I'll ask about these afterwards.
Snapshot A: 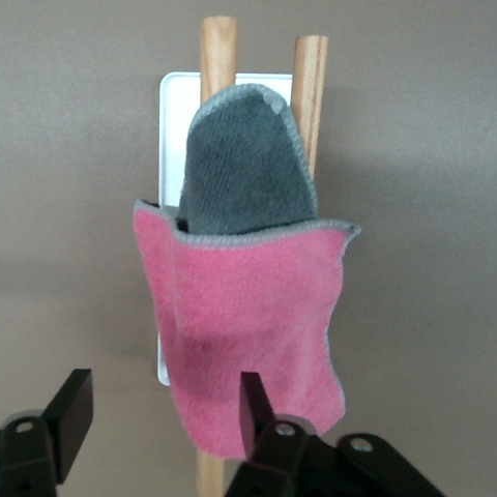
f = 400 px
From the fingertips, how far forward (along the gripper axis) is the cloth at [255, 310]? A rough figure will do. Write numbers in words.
two centimetres
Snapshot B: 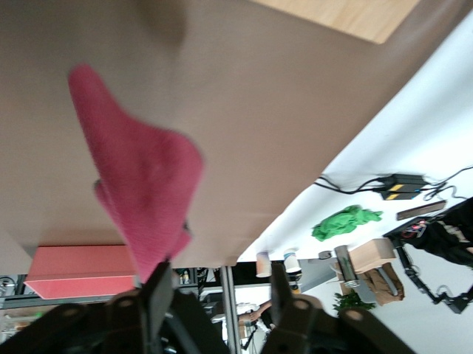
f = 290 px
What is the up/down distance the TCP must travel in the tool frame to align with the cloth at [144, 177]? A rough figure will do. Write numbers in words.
six centimetres up
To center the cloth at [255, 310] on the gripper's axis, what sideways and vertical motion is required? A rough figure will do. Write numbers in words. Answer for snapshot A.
four centimetres to the right and four centimetres up
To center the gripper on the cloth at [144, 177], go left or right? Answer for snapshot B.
left
